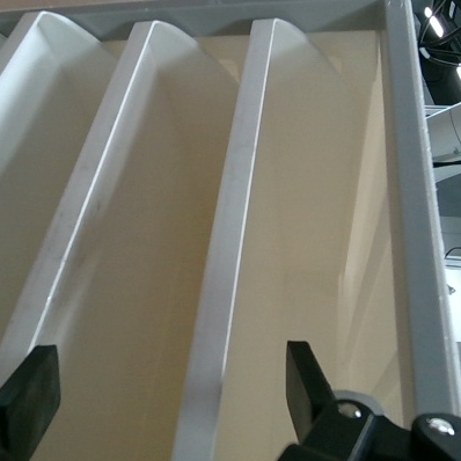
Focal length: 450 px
Measured sideways from the fingers, the position of the bolt at (443, 426) is 6 cm to the right.
The bolt at (443, 426) lies at roughly 10 cm from the camera.
